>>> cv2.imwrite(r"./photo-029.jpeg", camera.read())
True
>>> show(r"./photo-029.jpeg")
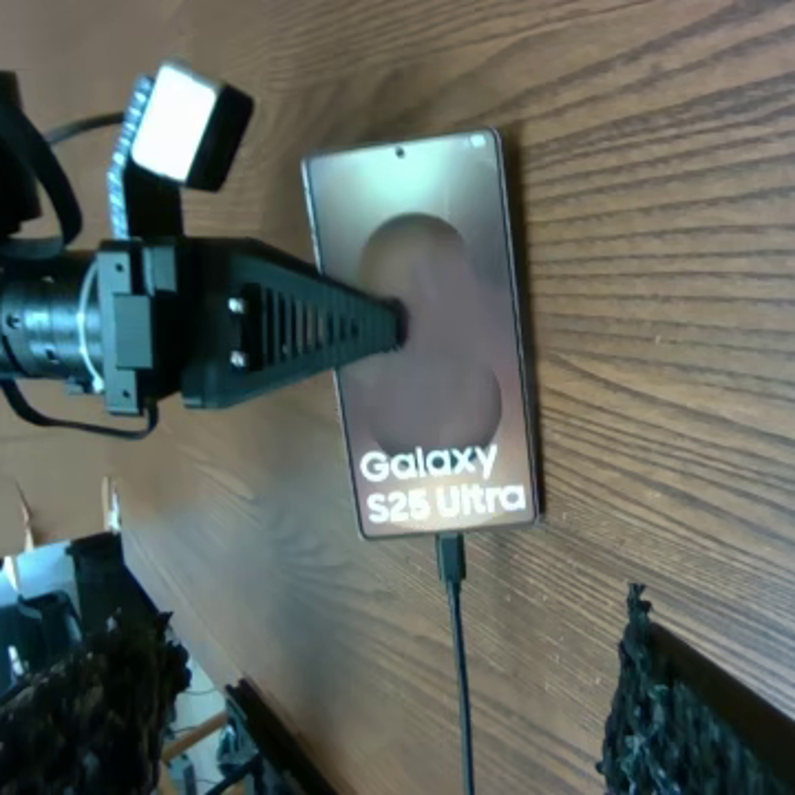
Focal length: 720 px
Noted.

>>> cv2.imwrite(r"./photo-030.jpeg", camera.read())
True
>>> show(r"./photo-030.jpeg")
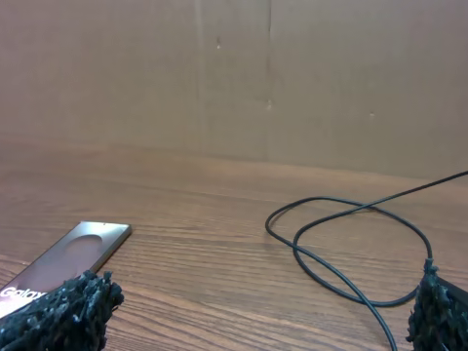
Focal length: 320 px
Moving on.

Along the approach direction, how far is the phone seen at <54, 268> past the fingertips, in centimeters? 20.5cm
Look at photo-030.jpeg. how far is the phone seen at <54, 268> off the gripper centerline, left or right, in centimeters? left: 24.1cm
